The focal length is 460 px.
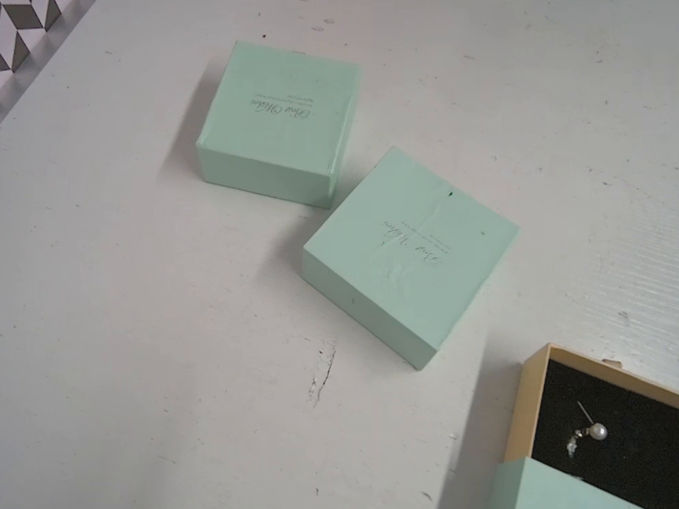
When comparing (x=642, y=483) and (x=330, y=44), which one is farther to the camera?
(x=330, y=44)

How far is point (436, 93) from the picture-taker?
0.360m

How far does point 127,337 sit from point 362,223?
15.0cm

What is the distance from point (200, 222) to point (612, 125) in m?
0.299

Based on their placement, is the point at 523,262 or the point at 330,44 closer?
the point at 523,262

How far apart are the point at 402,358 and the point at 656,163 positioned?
229 mm

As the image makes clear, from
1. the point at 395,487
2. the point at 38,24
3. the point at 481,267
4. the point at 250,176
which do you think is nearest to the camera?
the point at 395,487

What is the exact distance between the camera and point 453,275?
0.258 metres

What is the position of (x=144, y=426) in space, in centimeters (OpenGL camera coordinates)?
(-10.6, -8.8, -23.2)

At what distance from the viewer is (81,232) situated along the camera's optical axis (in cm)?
27.6

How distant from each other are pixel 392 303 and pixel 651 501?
14.5cm

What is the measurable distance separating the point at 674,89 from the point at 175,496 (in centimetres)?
43.6

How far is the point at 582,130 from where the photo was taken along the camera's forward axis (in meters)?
0.362

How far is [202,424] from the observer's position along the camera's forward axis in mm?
237

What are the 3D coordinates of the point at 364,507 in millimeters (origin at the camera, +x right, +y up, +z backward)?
(11, -121, -234)

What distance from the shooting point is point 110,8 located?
0.367 metres

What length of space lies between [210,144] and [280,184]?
0.049 metres

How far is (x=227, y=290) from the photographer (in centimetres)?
27.1

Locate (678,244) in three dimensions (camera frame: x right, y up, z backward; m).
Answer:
(0.210, 0.005, -0.332)

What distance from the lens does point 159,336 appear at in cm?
25.3

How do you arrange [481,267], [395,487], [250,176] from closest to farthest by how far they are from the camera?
[395,487] → [481,267] → [250,176]

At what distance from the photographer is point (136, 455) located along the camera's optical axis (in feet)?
0.739
